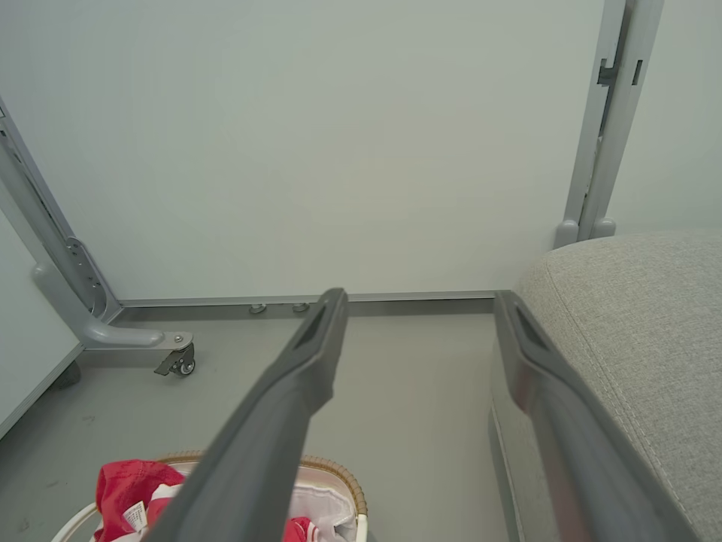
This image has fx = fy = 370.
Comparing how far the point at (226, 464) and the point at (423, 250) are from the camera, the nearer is the point at (226, 464).
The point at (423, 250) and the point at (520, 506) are 0.464 metres apart.
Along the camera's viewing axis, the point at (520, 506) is 0.356 metres out.
